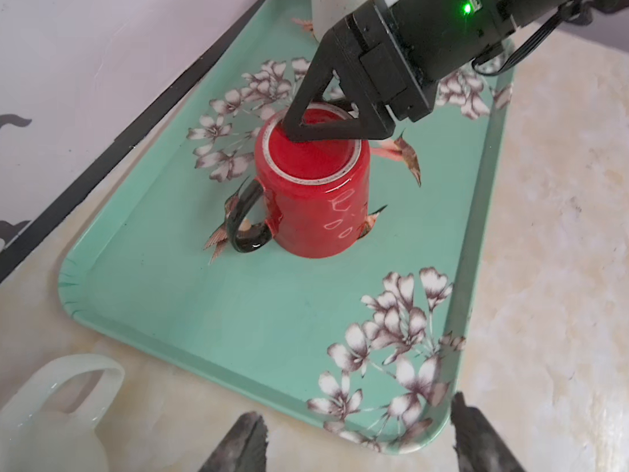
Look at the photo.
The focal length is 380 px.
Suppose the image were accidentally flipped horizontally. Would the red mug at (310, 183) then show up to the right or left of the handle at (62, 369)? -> left
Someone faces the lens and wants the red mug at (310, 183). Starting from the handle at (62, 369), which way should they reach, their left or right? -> left
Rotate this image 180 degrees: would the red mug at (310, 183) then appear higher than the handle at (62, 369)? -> no
